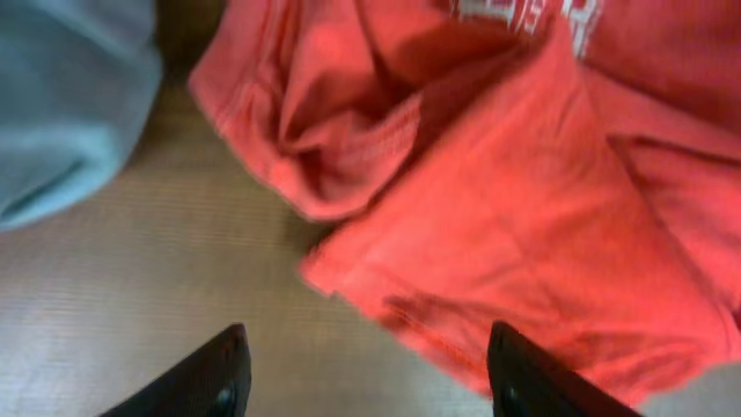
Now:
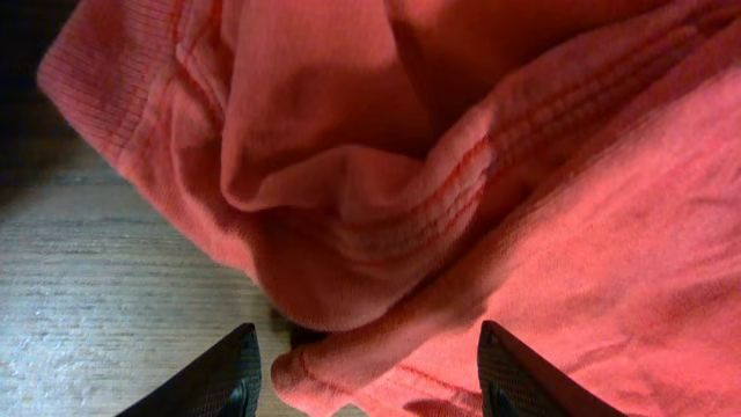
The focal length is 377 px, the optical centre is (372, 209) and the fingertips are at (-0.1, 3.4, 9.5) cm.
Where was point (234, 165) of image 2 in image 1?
[287, 126]
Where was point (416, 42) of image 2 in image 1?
[383, 64]
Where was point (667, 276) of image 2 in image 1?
[535, 205]
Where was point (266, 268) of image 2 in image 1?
[301, 184]
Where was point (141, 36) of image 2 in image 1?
[240, 60]
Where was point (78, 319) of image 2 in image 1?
[194, 227]
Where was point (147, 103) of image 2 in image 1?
[241, 95]
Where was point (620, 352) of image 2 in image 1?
[523, 265]
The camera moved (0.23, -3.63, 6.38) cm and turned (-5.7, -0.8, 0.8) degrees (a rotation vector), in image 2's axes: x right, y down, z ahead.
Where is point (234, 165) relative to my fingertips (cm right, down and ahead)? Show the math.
In image 1: (287, 126)
Lens distortion: small
Without the rotation = (287, 126) rotated by (5.7, 0.8, -0.8) degrees = (289, 87)
Parallax in y = 87 - 165 = -78 px
Pixels from centre = 87 - 209 = -122 px
Depth = (focal length × move down - pixels from centre × move ahead) / parallax = (377 × (-3.63) - (-122) × 6.38) / (-78) = (-1368.51 - (-778.36)) / (-78) = -590.15 / (-78) = 7.6 cm
Right of the camera = (x - centre x) × depth / focal length = (234 - 372) × 7.6 / 377 = -2.8 cm
Down from the camera = (y - centre y) × depth / focal length = (165 - 209) × 7.6 / 377 = -0.9 cm
From the fingertips = (right, down, depth) - fingertips = (-2.8, -0.9, 7.6) - (-0.1, 3.4, 9.5) = (-2.7, -4.3, -1.9) cm
Would closing now pinch that exact spot? no
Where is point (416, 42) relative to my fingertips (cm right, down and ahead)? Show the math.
In image 1: (383, 64)
Lens distortion: too large to triangulate
Depth ≈ 8.3 cm
Right of the camera = (x - centre x) × depth / focal length = (416 - 372) × 8.3 / 377 = 1.0 cm
Down from the camera = (y - centre y) × depth / focal length = (42 - 209) × 8.3 / 377 = -3.7 cm
From the fingertips = (right, down, depth) - fingertips = (1.0, -3.7, 8.3) - (-0.1, 3.4, 9.5) = (1.1, -7.1, -1.2) cm
Would closing now pinch that exact spot? no
